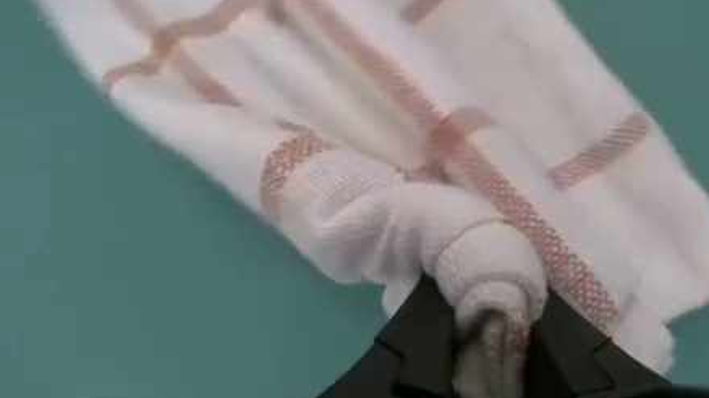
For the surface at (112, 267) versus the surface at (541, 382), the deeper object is the surface at (112, 267).
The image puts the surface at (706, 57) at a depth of 15.3 cm.
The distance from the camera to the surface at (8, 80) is 21.7 cm.
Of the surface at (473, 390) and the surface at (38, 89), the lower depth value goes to the surface at (473, 390).
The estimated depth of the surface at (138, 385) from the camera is 19.1 cm.
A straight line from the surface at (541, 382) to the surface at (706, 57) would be 13.8 cm long.
